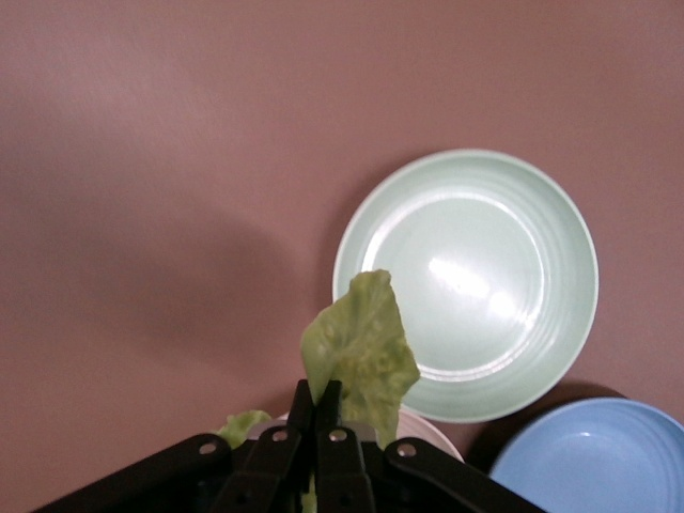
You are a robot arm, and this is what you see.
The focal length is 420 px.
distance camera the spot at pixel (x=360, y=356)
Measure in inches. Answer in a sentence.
Seen from the camera, the spot at pixel (x=360, y=356) lies at a depth of 6.7 in.
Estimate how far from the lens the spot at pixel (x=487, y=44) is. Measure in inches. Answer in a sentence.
Relative to the camera, the spot at pixel (x=487, y=44) sits at a depth of 12.4 in.
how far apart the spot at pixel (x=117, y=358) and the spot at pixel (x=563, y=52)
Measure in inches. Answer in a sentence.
The distance of the spot at pixel (x=117, y=358) from the spot at pixel (x=563, y=52) is about 16.3 in.
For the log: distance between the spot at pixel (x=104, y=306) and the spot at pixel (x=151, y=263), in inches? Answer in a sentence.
The 3D distance between the spot at pixel (x=104, y=306) and the spot at pixel (x=151, y=263) comes to 1.8 in.
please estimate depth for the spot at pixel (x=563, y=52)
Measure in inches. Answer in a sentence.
Looking through the camera, the spot at pixel (x=563, y=52) is about 12.6 in away.
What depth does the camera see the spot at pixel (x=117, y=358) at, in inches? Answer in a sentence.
The scene depth at the spot at pixel (x=117, y=358) is 12.0 in.
